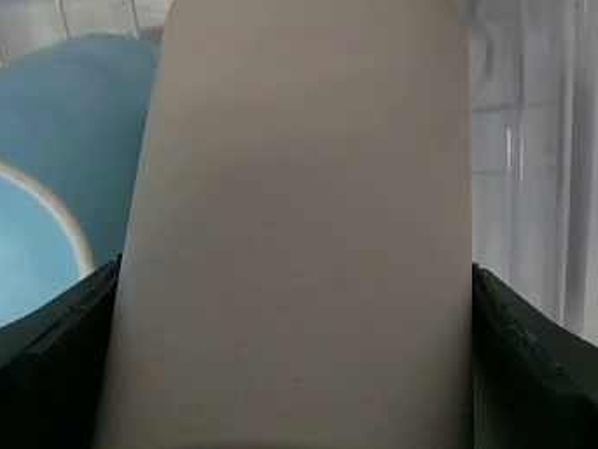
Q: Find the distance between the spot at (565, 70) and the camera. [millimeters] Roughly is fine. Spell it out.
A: Two hundred eighty-two millimetres
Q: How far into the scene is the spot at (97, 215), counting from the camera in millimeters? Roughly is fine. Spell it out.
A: One hundred sixty-six millimetres
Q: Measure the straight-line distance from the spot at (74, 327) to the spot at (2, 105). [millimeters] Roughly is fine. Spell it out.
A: Eighty-three millimetres
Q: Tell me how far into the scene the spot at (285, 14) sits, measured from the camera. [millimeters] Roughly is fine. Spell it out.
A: One hundred forty-one millimetres
